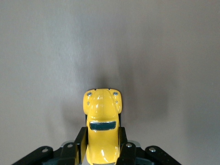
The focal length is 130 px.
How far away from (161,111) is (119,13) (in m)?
0.140

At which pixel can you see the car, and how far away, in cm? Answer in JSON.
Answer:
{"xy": [102, 127], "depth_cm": 14.8}

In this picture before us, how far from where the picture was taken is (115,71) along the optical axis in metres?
0.173

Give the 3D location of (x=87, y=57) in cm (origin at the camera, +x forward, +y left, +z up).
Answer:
(16.8, 2.9, 3.3)

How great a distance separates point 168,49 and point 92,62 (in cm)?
10.1

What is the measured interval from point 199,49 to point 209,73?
35 mm

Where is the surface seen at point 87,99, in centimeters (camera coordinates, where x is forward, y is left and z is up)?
(15.8, 2.8, -1.8)

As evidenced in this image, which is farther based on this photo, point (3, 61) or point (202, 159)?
point (202, 159)

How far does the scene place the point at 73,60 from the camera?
168 millimetres

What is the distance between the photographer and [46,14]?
160mm

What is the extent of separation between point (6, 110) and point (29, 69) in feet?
0.203

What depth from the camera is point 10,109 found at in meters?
0.171

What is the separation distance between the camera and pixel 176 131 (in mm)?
188

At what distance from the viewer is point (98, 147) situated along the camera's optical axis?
148mm

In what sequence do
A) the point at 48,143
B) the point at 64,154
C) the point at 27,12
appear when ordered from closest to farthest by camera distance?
the point at 64,154 < the point at 27,12 < the point at 48,143

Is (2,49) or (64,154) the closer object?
(64,154)

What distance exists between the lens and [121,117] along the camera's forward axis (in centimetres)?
18.1

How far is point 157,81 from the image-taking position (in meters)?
0.178
